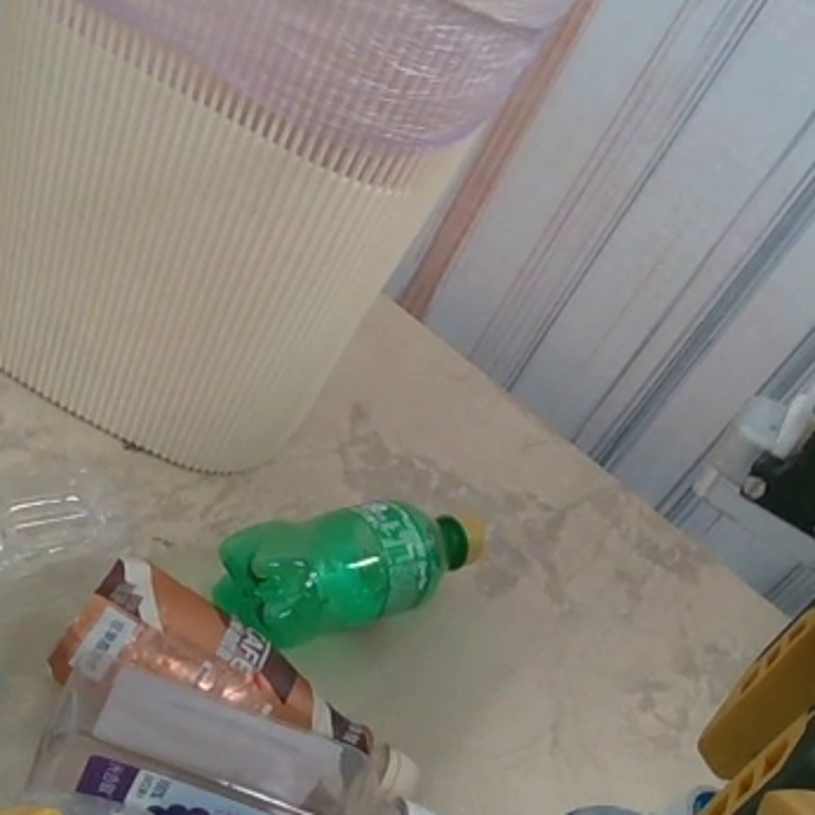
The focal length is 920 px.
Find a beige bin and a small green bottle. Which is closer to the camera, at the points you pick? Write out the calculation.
Beige bin: at (231, 128), depth ≈ 39.0 cm
Small green bottle: at (341, 569), depth ≈ 44.2 cm
Depths: 39.0 < 44.2
Closer: beige bin
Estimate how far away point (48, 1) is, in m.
0.376
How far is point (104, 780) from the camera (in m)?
0.319
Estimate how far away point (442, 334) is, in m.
0.844
